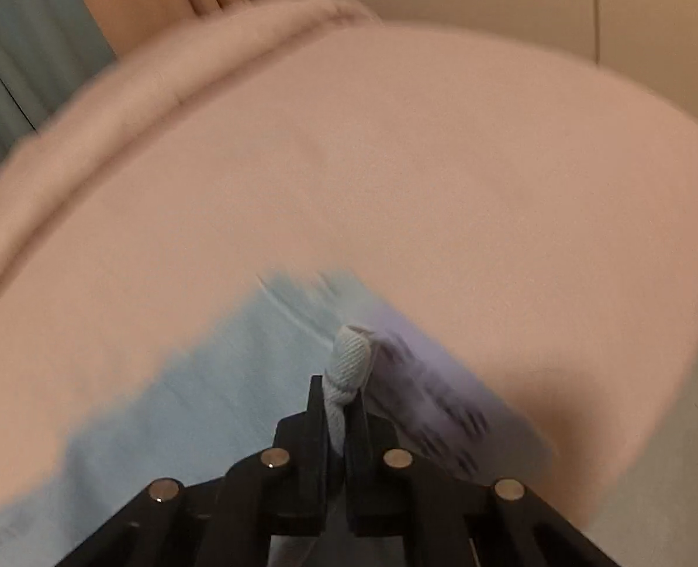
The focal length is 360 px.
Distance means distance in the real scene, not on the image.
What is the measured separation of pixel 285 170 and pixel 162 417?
190mm

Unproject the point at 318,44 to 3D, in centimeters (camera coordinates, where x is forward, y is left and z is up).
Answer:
(46.1, 4.3, 36.7)

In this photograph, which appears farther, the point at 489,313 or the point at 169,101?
the point at 169,101

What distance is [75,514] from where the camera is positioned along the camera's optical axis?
0.13 metres

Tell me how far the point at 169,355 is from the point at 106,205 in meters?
0.28

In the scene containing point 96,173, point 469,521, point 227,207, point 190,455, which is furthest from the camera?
point 96,173

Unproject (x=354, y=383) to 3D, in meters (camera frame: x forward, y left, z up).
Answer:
(0.115, -0.002, -0.033)

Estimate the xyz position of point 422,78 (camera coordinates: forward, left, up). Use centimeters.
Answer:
(29.6, -7.1, 19.5)

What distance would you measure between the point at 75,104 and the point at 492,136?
983 mm

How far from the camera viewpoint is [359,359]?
0.12m

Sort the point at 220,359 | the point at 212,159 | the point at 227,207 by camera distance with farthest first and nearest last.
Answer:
the point at 212,159 → the point at 227,207 → the point at 220,359

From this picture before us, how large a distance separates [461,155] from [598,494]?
20.3 centimetres

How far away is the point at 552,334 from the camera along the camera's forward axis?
0.13 m

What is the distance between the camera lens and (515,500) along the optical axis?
61mm

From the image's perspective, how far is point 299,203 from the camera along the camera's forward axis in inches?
9.00

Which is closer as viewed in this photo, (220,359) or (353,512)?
(353,512)

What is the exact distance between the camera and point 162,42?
2.352ft

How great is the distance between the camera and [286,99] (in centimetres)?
34.9

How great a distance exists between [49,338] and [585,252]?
0.41 meters

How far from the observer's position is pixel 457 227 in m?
0.18

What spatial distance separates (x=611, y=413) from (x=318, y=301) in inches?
5.64

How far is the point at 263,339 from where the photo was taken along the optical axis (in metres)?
0.17

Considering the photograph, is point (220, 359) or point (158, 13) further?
point (158, 13)
